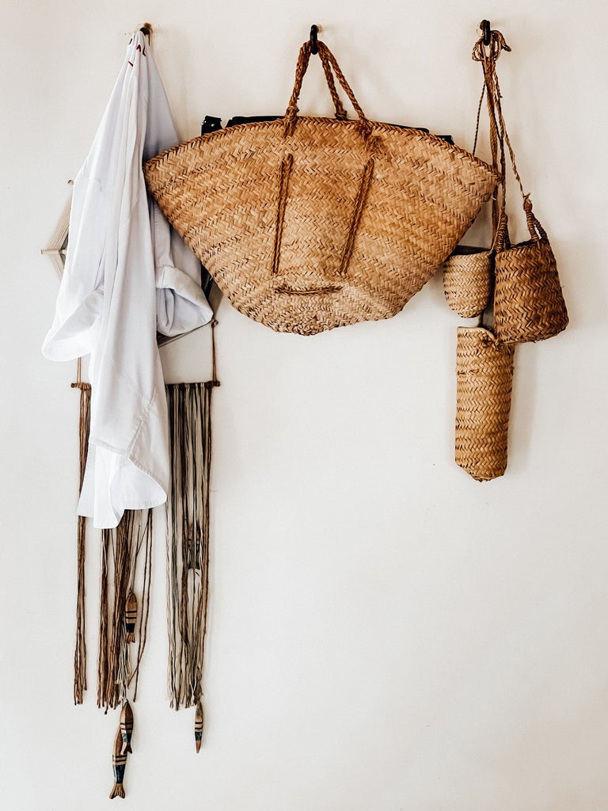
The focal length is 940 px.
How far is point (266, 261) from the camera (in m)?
1.411
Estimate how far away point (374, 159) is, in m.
1.411
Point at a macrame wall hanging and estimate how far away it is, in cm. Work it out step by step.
Position in the image: (136, 575)
Opposite edges: (116, 796), (214, 322)
Apparent size = sqrt((214 - 116)^2 + (796 - 322)^2) = 484 px
Physical size: about 79.9 cm
Distance from the camera = focal length * physical size / apparent size = 940 * 79.9 / 484 = 155.2 cm
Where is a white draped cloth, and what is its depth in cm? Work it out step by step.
Position in the image: (123, 295)
Opposite edges: (111, 527), (139, 32)
Apparent size = sqrt((139 - 111)^2 + (527 - 32)^2) = 496 px
Physical size: about 75.4 cm
Distance from the camera = focal length * physical size / apparent size = 940 * 75.4 / 496 = 142.9 cm
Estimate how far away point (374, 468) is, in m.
1.560
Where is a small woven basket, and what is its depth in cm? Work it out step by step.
Position in the image: (483, 403)
Opposite edges: (481, 327), (483, 481)
Apparent size = sqrt((483 - 481)^2 + (481 - 327)^2) = 154 px
Physical size: about 24.4 cm
Distance from the camera = focal length * physical size / apparent size = 940 * 24.4 / 154 = 148.9 cm
